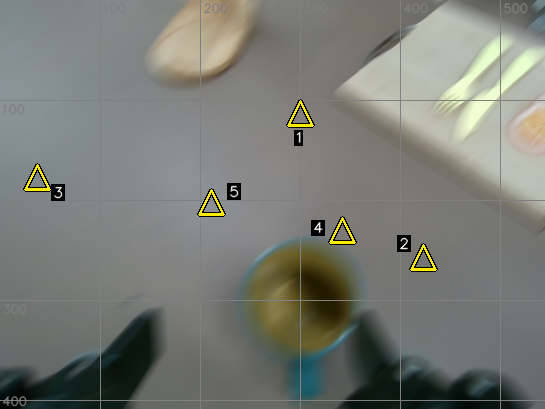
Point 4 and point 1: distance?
7.0 inches
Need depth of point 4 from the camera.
14.1 inches
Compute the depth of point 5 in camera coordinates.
15.3 inches
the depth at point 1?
17.4 inches
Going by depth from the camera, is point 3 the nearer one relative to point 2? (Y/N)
N
